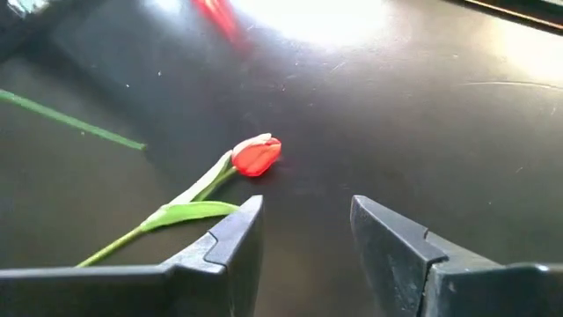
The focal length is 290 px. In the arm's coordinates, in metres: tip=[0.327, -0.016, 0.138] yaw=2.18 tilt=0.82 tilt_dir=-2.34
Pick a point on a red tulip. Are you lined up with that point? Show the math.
Red tulip: pixel (257, 151)
Spot straight below the gripper: (333, 254)
Gap right in the picture: about -0.062 m
Gap up in the picture: about 0.089 m
Picture right, in the arm's axes = (cos(yaw), sin(yaw)) = (cos(2.18), sin(2.18)) = (-0.572, 0.820)
Picture up, in the arm's axes = (-sin(yaw), cos(yaw)) = (-0.820, -0.572)
Move = gap right * picture right + gap up * picture up = -0.062 * (-0.572, 0.820) + 0.089 * (-0.820, -0.572) = (-0.038, -0.102) m
Target = tip + move = (0.327, -0.016) + (-0.038, -0.102) = (0.289, -0.118) m
Distance to move = sqrt((-0.038)^2 + (-0.102)^2) = 0.109 m
Lined up (within 0.02 m)? 0.109 >= 0.02, so no
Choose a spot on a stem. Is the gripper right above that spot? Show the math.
Stem: pixel (118, 243)
Spot straight below the gripper: (333, 254)
Gap right in the picture: about -0.205 m
Gap up in the picture: about 0.012 m
Picture right, in the arm's axes = (cos(yaw), sin(yaw)) = (cos(2.18), sin(2.18)) = (-0.572, 0.820)
Picture up, in the arm's axes = (-sin(yaw), cos(yaw)) = (-0.820, -0.572)
Move = gap right * picture right + gap up * picture up = -0.205 * (-0.572, 0.820) + 0.012 * (-0.820, -0.572) = (0.107, -0.175) m
Target = tip + move = (0.327, -0.016) + (0.107, -0.175) = (0.434, -0.191) m
Distance to move = sqrt(0.107^2 + (-0.175)^2) = 0.205 m
Lined up (within 0.02 m)? 0.205 >= 0.02, so no
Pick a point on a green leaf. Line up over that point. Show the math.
Green leaf: pixel (172, 214)
Spot straight below the gripper: (333, 254)
Gap right in the picture: about -0.145 m
Gap up in the picture: about 0.037 m
Picture right, in the arm's axes = (cos(yaw), sin(yaw)) = (cos(2.18), sin(2.18)) = (-0.572, 0.820)
Picture up, in the arm's axes = (-sin(yaw), cos(yaw)) = (-0.820, -0.572)
Move = gap right * picture right + gap up * picture up = -0.145 * (-0.572, 0.820) + 0.037 * (-0.820, -0.572) = (0.053, -0.140) m
Target = tip + move = (0.327, -0.016) + (0.053, -0.140) = (0.380, -0.156) m
Distance to move = sqrt(0.053^2 + (-0.140)^2) = 0.150 m
Lined up before moving (within 0.02 m)? 0.150 >= 0.02, so no
